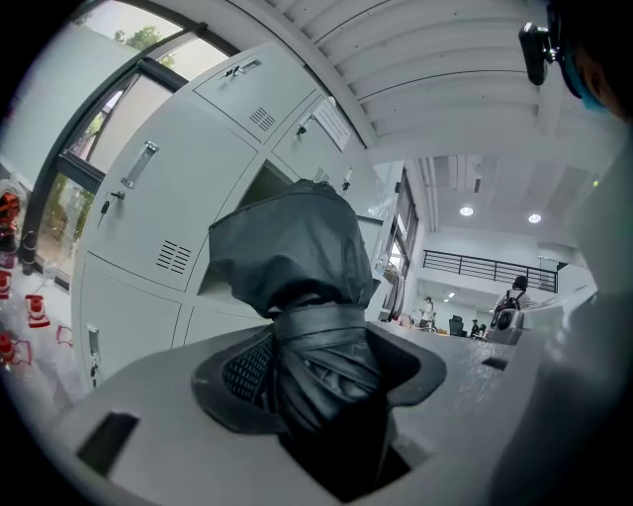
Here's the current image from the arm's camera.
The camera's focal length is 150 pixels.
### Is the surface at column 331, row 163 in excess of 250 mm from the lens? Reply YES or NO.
YES

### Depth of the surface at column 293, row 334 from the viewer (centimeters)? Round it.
8

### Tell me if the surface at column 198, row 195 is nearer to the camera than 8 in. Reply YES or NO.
NO

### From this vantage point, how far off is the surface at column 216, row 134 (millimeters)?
275

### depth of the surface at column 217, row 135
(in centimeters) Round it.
28

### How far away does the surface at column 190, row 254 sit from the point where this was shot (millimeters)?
291

